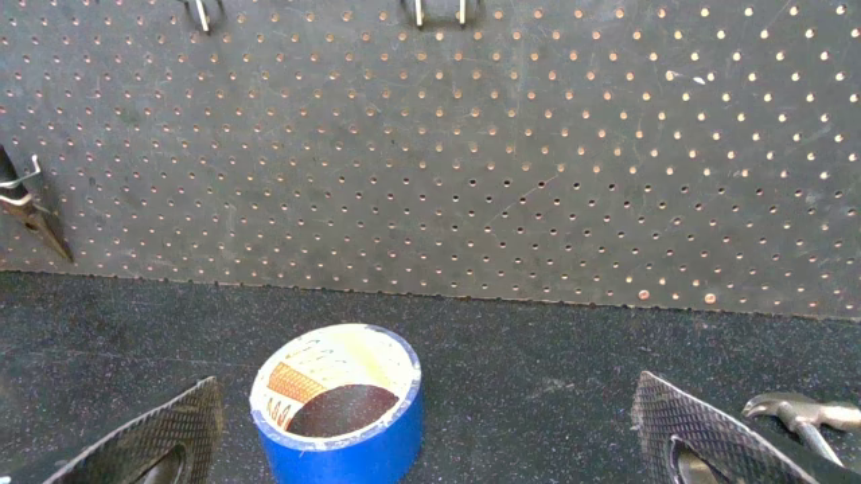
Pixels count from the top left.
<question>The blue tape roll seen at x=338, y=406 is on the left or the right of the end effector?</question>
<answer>left</answer>
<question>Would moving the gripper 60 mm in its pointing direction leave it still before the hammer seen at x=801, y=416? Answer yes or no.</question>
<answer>yes</answer>
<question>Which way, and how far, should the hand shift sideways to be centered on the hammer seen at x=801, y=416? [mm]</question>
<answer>right: 218</answer>
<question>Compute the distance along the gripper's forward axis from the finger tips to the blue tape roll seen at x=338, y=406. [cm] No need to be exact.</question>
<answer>13</answer>
